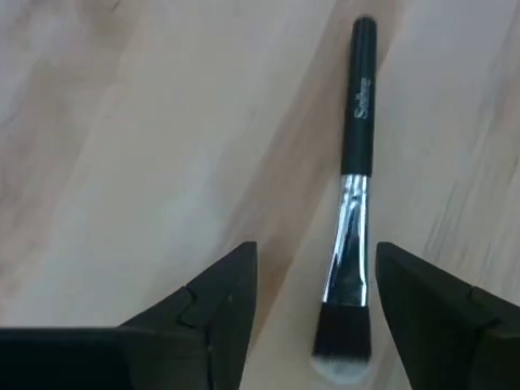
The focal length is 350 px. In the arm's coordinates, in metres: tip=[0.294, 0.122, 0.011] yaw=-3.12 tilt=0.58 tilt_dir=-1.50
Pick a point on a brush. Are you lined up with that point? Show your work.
Brush: pixel (348, 217)
Where the gripper would land: (316, 263)
Gap right in the picture: about 0.012 m
Gap up in the picture: about 0.017 m
Picture right, in the arm's axes = (cos(yaw), sin(yaw)) = (cos(-3.12), sin(-3.12)) = (-1.000, -0.022)
Picture up, in the arm's axes = (-sin(yaw), cos(yaw)) = (0.022, -1.000)
Move = gap right * picture right + gap up * picture up = 0.012 * (-1.000, -0.022) + 0.017 * (0.022, -1.000) = (-0.012, -0.017) m
Goal = tip + move = (0.294, 0.122) + (-0.012, -0.017) = (0.282, 0.105) m
Distance to move = sqrt((-0.012)^2 + (-0.017)^2) = 0.021 m
Lined up (within 0.02 m)? 0.021 >= 0.02, so no
